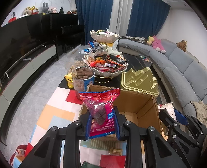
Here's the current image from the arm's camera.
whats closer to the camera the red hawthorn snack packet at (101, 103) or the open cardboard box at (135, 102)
red hawthorn snack packet
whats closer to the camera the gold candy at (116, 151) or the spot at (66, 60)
gold candy at (116, 151)
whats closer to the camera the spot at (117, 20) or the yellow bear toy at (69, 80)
yellow bear toy at (69, 80)
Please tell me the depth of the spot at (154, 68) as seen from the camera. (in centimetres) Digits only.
130.7
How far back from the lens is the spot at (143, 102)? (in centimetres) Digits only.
28.2
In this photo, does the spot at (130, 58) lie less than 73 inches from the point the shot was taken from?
yep
